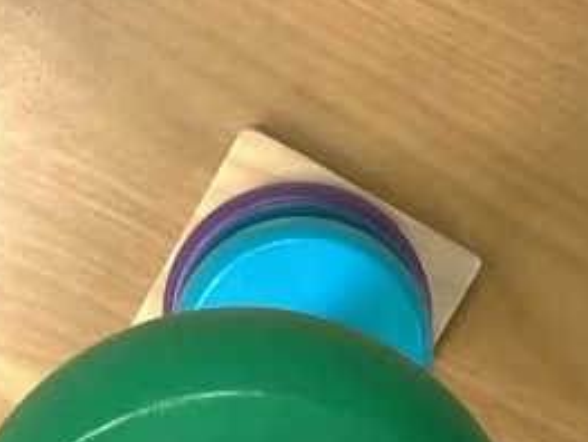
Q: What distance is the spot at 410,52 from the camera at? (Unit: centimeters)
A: 27.9 cm.
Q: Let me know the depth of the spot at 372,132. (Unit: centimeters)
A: 28.1 cm.
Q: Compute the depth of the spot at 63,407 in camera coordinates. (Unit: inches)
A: 3.2 in.
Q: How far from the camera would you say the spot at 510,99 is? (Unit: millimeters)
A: 282 mm.
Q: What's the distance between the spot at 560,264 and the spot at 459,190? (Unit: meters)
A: 0.041 m.
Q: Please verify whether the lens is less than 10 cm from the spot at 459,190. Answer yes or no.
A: No.
